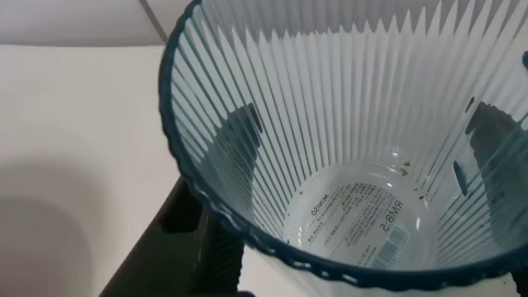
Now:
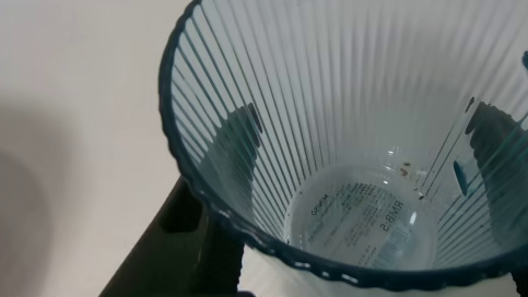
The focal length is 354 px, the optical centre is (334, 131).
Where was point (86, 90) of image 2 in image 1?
[119, 150]
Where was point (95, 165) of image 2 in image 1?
[129, 216]
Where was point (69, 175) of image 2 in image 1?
[108, 225]
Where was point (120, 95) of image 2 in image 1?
[148, 154]
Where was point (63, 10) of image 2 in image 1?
[98, 80]
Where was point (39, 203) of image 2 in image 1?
[85, 250]
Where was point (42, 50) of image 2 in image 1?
[81, 116]
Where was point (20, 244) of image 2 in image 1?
[71, 284]
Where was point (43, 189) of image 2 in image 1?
[87, 237]
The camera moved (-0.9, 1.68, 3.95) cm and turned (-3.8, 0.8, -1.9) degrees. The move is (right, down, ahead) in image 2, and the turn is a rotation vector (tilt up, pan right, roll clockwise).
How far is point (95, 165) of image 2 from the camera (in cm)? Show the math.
In image 1: (129, 216)
Lens distortion: small
Without the rotation = (129, 216) rotated by (3.8, -0.8, 1.9) degrees = (123, 185)
Parallax in x = 123 - 95 = 28 px
Pixels from centre = 123 - 334 = -211 px
Depth = (focal length * move right - pixels from centre * move ahead) / parallax = (354 * (-0.9) - (-211) * 3.95) / 28 = (-318.6 - (-833.45)) / 28 = 514.85 / 28 = 18.4 cm
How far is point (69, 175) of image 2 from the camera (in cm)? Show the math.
In image 1: (108, 225)
Lens distortion: small
Without the rotation = (108, 225) rotated by (3.8, -0.8, 1.9) degrees = (102, 193)
Parallax in x = 102 - 69 = 33 px
Pixels from centre = 102 - 334 = -232 px
Depth = (focal length * move right - pixels from centre * move ahead) / parallax = (354 * (-0.9) - (-232) * 3.95) / 33 = (-318.6 - (-916.4)) / 33 = 597.8 / 33 = 18.1 cm
